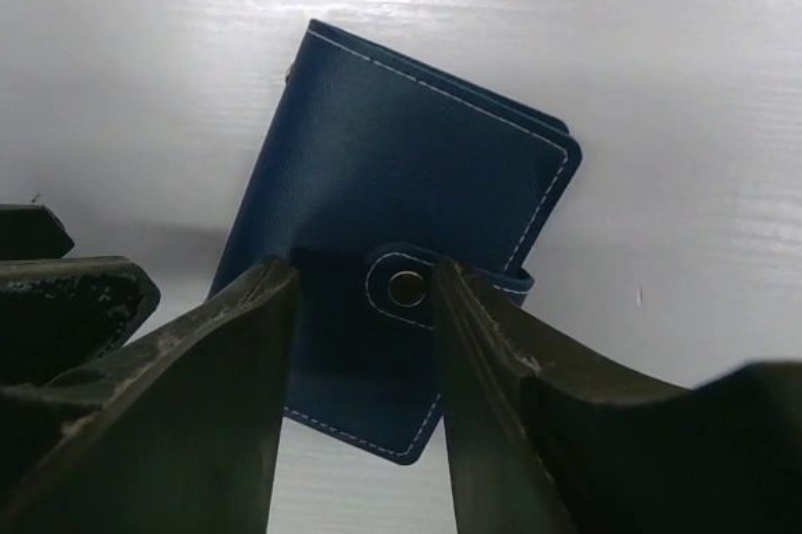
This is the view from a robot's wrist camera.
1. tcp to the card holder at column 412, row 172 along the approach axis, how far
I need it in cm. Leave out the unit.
2.5
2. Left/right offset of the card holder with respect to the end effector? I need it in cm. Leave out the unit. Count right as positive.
1.3
